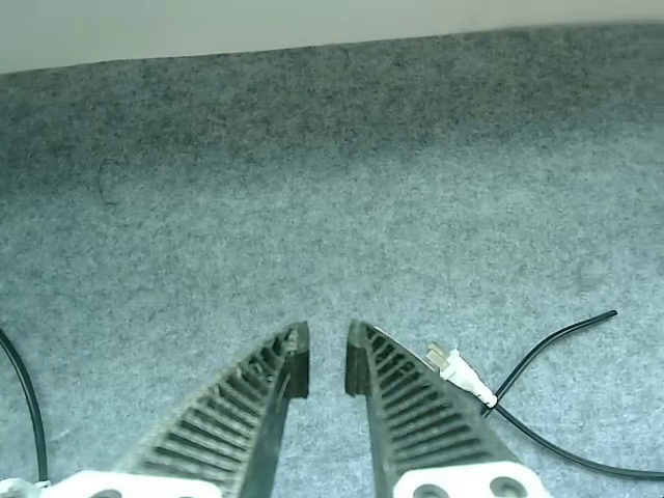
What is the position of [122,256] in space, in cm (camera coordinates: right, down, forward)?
(-14.9, 0.5, 31.5)

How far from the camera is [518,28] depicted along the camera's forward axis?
38.6 centimetres

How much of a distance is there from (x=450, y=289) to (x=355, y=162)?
0.115 metres

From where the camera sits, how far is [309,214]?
1.082 feet

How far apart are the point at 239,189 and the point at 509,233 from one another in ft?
0.642

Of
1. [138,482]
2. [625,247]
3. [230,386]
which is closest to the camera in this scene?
[138,482]

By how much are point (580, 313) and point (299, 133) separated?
0.236 metres

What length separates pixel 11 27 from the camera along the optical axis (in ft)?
1.025

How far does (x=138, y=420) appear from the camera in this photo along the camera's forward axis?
28.8cm

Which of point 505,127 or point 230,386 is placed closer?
point 230,386

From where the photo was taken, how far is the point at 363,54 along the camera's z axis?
0.369 m

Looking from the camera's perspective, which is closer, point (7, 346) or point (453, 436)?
point (453, 436)

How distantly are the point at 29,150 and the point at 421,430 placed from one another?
14.02 inches

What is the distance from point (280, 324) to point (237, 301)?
33 mm

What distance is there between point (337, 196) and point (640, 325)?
0.228 meters

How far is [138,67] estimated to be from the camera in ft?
1.161

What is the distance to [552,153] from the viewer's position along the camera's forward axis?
1.170 ft

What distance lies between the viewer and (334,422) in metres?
0.292

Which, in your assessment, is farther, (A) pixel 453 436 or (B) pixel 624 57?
(B) pixel 624 57

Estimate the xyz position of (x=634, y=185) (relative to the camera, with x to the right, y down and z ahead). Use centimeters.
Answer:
(21.9, -4.8, 35.5)

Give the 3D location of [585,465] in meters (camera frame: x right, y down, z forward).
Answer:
(0.152, 0.136, 0.296)

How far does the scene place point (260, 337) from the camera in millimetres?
305

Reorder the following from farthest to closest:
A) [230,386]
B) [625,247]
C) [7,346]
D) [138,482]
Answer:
[625,247] > [7,346] > [230,386] > [138,482]
